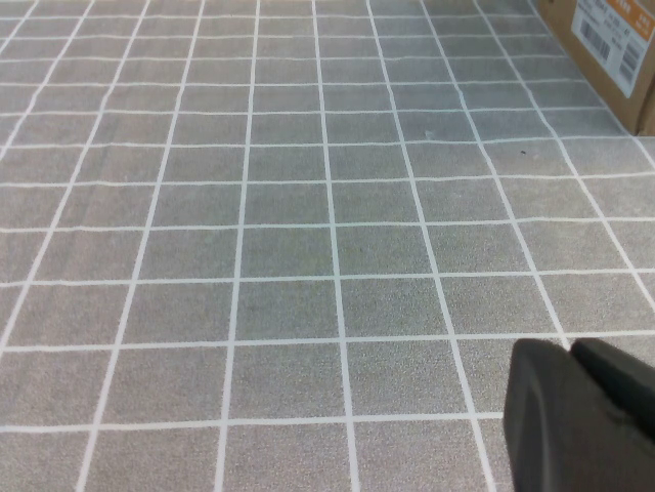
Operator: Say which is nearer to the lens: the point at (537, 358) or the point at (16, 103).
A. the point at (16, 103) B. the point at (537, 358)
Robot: B
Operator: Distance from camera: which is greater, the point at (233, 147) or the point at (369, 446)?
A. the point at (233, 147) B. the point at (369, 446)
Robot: A
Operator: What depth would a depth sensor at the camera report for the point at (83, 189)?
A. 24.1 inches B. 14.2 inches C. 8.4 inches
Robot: B
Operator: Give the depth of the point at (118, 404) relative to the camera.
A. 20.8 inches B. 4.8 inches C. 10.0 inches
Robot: C
